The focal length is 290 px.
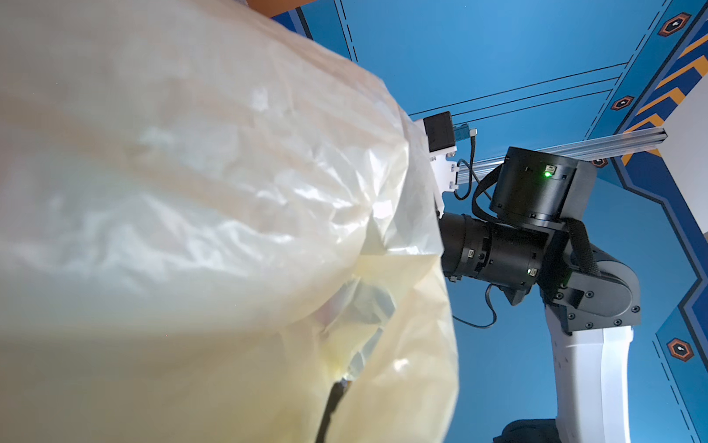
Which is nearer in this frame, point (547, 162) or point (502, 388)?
point (547, 162)

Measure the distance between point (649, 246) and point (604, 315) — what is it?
736mm

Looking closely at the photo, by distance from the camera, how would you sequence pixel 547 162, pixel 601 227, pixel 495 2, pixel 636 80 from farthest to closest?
1. pixel 601 227
2. pixel 636 80
3. pixel 495 2
4. pixel 547 162

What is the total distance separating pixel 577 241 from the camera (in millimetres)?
260

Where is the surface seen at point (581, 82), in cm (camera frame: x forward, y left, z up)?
(72.5, -53.9, 30.6)

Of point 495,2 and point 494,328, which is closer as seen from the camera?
point 495,2

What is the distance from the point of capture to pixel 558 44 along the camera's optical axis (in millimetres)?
648

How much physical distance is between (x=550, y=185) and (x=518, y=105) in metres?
0.632

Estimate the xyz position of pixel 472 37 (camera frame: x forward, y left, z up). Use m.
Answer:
(0.633, -0.246, 0.357)

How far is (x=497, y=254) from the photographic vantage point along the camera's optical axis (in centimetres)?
28.1

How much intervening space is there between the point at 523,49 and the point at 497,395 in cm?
76.2

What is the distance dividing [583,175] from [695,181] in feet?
2.802

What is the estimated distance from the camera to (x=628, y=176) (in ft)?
2.795

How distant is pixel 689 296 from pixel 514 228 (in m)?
0.779

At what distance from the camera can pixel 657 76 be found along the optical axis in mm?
713

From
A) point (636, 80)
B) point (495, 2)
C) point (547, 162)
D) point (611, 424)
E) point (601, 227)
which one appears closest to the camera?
point (547, 162)

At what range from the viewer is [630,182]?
2.767ft

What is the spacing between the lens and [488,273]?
287mm

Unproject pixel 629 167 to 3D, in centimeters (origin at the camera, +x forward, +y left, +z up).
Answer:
(85.9, -77.9, 14.0)

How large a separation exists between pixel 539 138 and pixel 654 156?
307mm

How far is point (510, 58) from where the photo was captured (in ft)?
2.210

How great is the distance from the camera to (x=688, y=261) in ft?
2.411

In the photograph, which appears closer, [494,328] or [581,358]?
[581,358]
